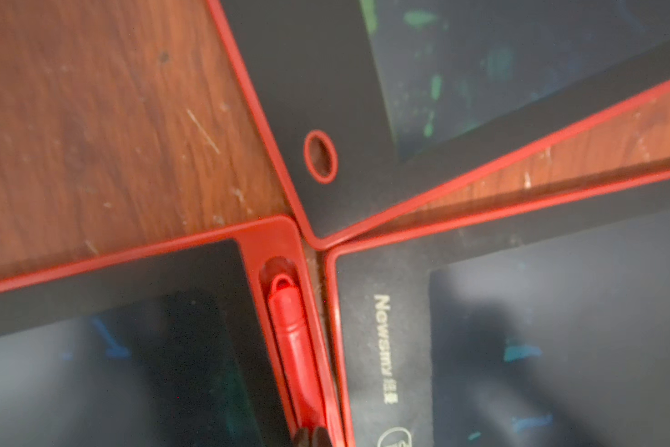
How far left or right of the fingertips is the tablet at pixel 546,331? Give it in cm. Positive means left. -7.7
How far in front of the end effector tip, along its axis, is the tablet at pixel 546,331? Give it in cm. 1.9
